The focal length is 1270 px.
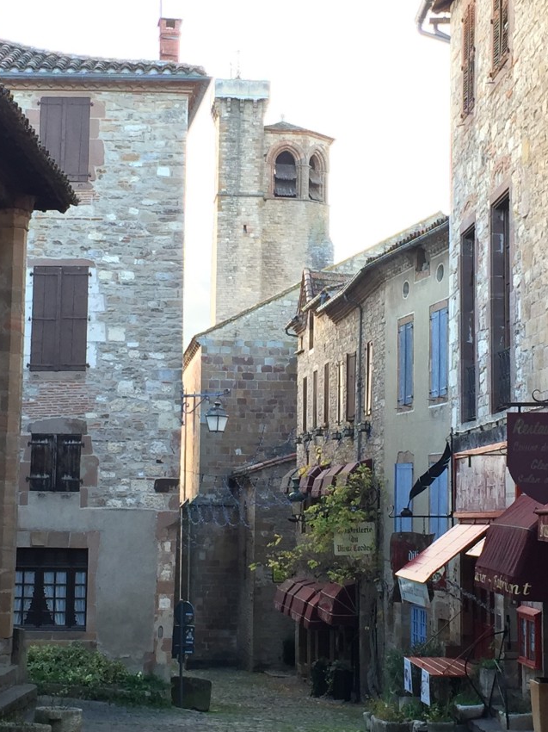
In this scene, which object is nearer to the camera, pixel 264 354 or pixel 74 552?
pixel 74 552

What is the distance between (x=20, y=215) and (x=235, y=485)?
19.8 meters

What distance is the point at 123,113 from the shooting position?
21894mm

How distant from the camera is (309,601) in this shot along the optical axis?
81.7 feet

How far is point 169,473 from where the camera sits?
2128cm

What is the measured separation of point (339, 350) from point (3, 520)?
14527 mm

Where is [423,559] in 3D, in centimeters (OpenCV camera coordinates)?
(176, 227, 1503)

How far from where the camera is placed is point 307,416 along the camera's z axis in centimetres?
3076

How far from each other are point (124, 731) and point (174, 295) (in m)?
9.11

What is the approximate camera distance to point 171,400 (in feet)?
70.3

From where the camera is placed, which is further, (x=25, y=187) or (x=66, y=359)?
(x=66, y=359)

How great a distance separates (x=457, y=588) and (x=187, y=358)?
74.9 feet

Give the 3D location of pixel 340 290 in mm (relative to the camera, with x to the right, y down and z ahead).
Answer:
(1392, -1583, 26781)

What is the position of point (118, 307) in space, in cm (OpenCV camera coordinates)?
(-263, -100, 2151)

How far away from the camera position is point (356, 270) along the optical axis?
115 ft

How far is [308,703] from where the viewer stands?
2348 centimetres

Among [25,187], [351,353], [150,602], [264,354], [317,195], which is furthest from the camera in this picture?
[317,195]

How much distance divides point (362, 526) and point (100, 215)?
7.35 meters

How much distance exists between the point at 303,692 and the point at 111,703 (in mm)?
7975

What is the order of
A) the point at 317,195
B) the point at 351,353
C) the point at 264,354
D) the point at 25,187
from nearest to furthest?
the point at 25,187, the point at 351,353, the point at 264,354, the point at 317,195

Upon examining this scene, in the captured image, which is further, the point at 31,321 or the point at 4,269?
the point at 31,321

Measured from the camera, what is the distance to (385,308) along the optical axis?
2297 cm

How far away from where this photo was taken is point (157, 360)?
21.5m
